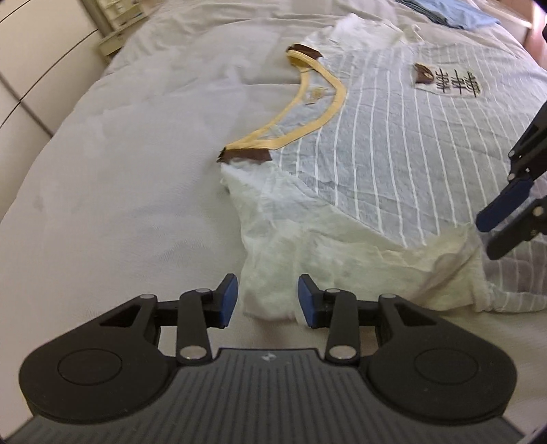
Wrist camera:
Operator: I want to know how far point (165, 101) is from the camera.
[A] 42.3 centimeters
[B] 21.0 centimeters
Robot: [A] 42.3 centimeters
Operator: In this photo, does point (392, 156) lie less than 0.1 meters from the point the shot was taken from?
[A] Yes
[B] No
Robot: [B] No
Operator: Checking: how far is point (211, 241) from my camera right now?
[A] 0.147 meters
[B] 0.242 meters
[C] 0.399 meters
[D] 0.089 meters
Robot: [B] 0.242 meters
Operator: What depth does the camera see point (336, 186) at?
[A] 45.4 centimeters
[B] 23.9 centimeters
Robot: [B] 23.9 centimeters
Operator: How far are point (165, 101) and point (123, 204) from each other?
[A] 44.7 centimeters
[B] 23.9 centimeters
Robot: [B] 23.9 centimeters
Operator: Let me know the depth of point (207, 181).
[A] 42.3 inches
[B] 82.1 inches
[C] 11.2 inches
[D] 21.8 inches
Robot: [C] 11.2 inches
